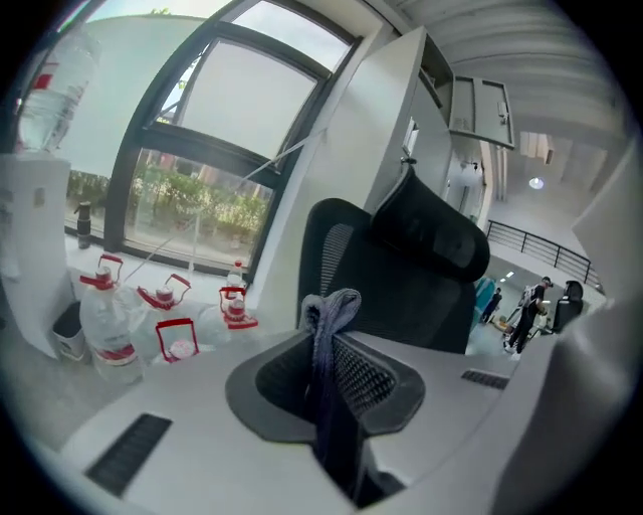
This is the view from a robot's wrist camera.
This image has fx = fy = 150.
Is the grey-blue cloth at (x=331, y=314) less than 7 inches out from the lens? Format: JSON Answer: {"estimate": true}
How far is the chair at (x=402, y=265) from me, looking through this camera? [inches] Roughly is fine. Format: JSON Answer: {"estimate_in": 11}
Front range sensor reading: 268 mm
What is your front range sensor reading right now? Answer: My front range sensor is reading 268 mm.
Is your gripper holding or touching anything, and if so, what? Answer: I can't tell for sure from this view whether my gripper is touching anything.
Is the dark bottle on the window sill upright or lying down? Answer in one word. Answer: Upright
How far are the chair at (x=402, y=265) and the grey-blue cloth at (x=331, y=314) from each other? [inches] Roughly is fine. Format: JSON Answer: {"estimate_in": 9}
Tell me the distance between the camera and the spot at pixel (x=230, y=199). [inches] Roughly is fine. Format: JSON Answer: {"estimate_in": 31}
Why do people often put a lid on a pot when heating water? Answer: A lid keeps the heat and steam in, so the water boils faster.
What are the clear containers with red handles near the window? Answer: Plastic water bottles
